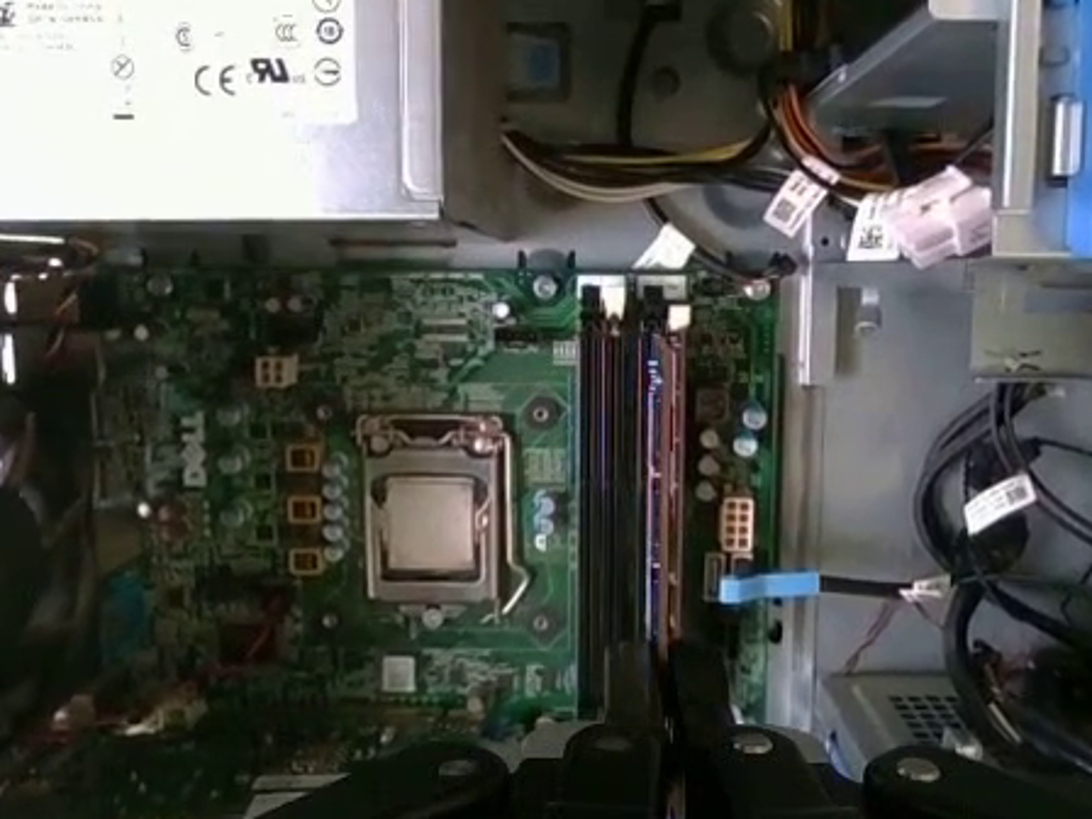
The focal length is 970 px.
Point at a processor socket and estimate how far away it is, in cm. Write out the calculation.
Pixel: (435, 469)
Edges: (434, 416), (447, 603)
Size in pixels = √((447 − 434)² + (603 − 416)²) = 187 px
Actual size ≈ 6.6 cm
Distance = focal length × actual size ÷ size in pixels = 970 × 6.6 ÷ 187 = 34.2 cm
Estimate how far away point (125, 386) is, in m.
0.333
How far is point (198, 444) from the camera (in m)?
0.335
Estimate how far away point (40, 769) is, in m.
0.305
